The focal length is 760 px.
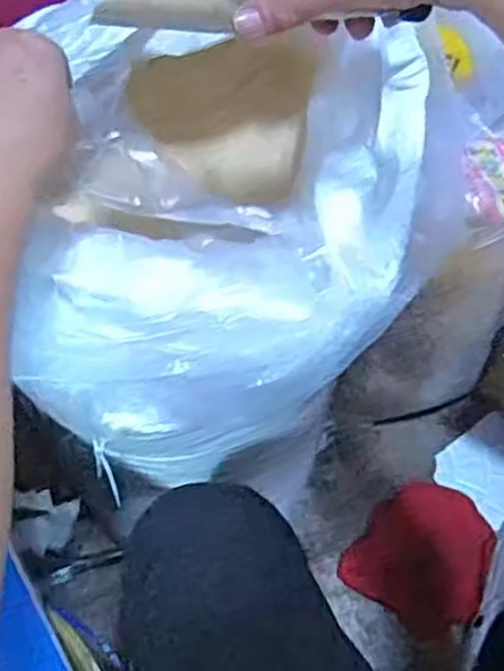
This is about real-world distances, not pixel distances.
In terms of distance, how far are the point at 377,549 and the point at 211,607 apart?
39.7 centimetres

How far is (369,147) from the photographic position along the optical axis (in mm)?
490

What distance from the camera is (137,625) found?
1.883 feet

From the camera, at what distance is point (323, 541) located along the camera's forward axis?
3.076ft

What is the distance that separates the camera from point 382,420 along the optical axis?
3.182 ft

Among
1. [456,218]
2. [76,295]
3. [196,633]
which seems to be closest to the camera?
[76,295]

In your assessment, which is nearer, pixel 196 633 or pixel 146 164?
pixel 146 164

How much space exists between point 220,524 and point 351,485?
389 mm

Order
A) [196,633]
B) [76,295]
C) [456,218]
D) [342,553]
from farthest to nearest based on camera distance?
[342,553] > [456,218] > [196,633] > [76,295]

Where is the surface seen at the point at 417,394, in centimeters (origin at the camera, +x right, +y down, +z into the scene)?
(20.7, 7.2, 97.0)

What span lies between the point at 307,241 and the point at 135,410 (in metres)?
0.15

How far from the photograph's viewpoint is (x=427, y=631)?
35.14 inches

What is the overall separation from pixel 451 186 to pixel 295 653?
40.7 cm

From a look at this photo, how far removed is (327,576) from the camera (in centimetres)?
92.6

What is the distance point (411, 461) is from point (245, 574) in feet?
1.46

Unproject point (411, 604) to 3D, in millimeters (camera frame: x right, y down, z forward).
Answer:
(181, 305, 906)

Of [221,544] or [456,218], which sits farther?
[456,218]

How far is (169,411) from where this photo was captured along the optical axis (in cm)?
49.1

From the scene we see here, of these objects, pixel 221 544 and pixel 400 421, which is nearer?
pixel 221 544

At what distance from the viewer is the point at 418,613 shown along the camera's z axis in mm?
902

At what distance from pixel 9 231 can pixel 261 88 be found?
38.0 centimetres

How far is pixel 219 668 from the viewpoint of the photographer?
56.6 cm

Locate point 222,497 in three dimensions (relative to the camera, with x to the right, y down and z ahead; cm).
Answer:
(-2.4, 12.8, 61.7)
